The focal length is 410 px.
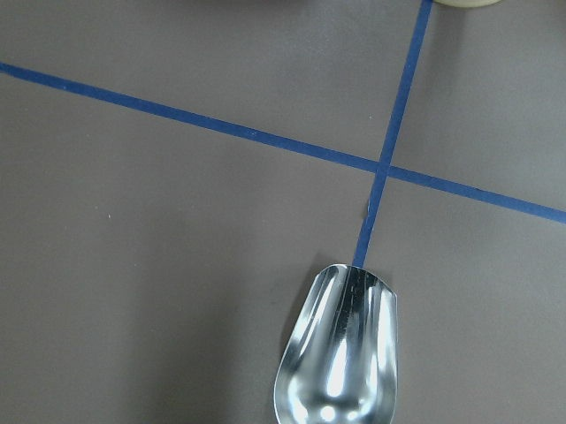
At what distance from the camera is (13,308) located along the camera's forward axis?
1.153ft

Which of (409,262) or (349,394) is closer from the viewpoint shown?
(349,394)

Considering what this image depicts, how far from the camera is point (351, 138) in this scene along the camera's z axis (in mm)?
361

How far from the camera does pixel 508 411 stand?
0.359 m

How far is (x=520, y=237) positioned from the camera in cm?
36.3

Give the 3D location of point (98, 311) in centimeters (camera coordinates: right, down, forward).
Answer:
(-16.0, 8.7, 35.3)

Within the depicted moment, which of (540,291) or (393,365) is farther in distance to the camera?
(540,291)

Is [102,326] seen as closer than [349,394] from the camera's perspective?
No

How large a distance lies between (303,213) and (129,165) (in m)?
0.158

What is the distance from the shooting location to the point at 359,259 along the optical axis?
1.179 ft

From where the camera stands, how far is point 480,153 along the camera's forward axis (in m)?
0.364

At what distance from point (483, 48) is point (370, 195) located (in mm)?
168

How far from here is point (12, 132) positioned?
0.355 meters

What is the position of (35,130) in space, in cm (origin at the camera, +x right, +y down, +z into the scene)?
(-21.6, -7.0, 35.5)

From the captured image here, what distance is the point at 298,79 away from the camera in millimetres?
361

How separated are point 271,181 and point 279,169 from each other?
0.013 metres

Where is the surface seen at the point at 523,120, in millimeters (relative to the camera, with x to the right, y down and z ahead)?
(215, -81, 366)

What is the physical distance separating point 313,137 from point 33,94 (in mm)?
248

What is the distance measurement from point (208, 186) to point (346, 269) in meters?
0.140

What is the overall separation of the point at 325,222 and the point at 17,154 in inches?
10.80

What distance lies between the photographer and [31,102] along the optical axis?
1.167 feet
